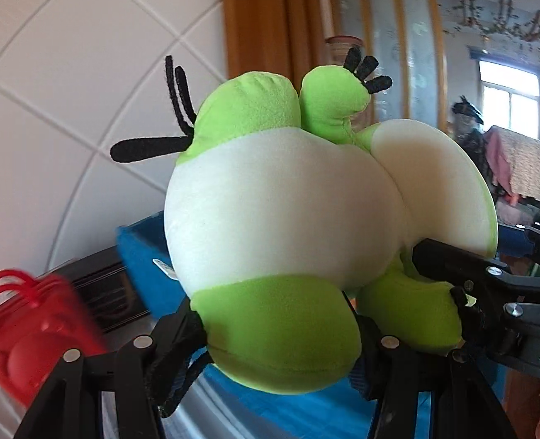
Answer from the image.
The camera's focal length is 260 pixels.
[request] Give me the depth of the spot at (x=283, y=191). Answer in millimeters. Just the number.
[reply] 87
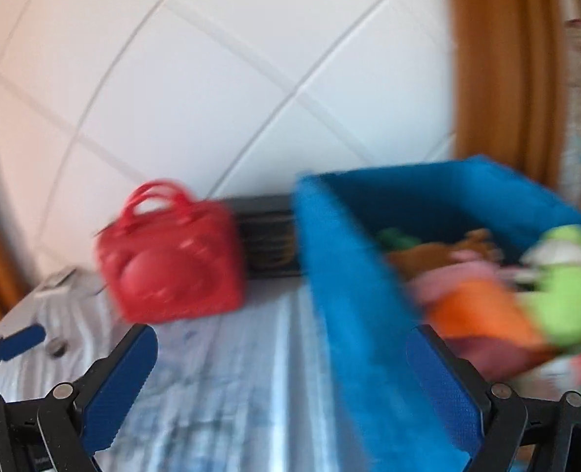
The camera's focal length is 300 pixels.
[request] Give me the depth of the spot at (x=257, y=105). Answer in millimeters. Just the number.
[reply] 653
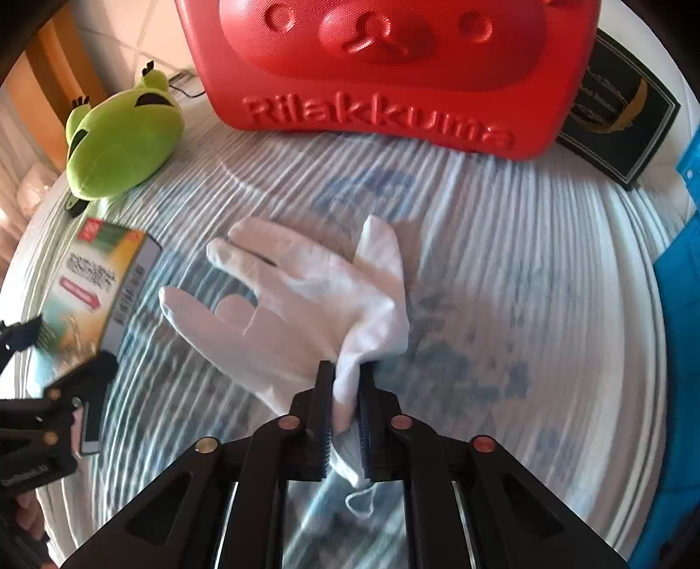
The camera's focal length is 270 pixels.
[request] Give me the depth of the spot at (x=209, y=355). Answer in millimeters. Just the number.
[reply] 115
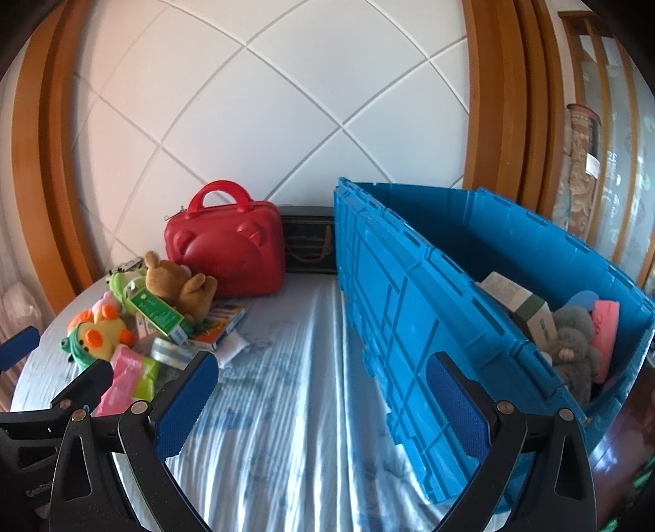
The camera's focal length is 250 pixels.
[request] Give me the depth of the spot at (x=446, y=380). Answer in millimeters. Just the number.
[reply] 87
